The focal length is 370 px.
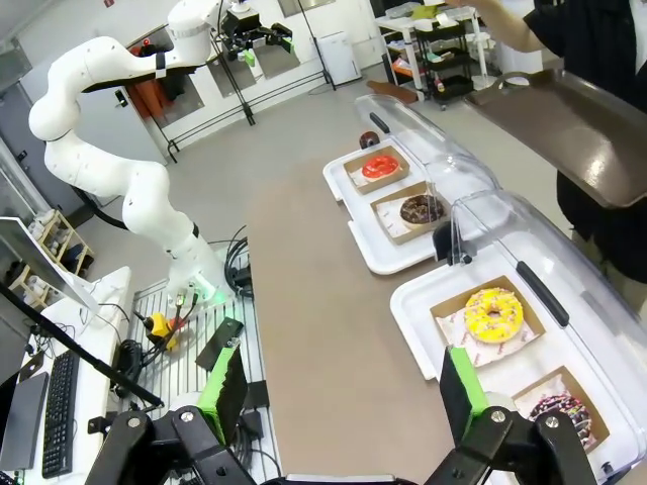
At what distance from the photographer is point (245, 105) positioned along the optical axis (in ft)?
12.777

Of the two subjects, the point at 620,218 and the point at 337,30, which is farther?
the point at 337,30

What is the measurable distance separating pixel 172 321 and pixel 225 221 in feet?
5.806

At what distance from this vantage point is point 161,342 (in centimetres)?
89.6

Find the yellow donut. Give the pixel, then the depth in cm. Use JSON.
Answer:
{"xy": [492, 314], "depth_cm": 52.1}

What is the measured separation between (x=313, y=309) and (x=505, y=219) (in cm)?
40.2

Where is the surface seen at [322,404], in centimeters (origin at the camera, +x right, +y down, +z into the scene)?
(-0.2, 24.4, 54.4)

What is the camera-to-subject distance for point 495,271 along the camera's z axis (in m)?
0.585

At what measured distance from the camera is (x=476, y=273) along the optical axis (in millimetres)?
597

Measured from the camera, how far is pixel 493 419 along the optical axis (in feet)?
0.286

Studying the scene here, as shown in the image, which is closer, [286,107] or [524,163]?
[524,163]

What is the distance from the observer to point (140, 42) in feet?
10.346

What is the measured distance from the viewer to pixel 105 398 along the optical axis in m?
0.742

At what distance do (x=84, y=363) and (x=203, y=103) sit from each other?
3.747m

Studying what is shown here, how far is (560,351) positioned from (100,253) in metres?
3.553

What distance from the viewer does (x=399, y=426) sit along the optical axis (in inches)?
18.83

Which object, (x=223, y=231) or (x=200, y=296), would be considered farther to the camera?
(x=223, y=231)

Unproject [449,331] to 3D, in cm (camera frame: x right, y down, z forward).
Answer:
(19.8, 12.9, 54.6)
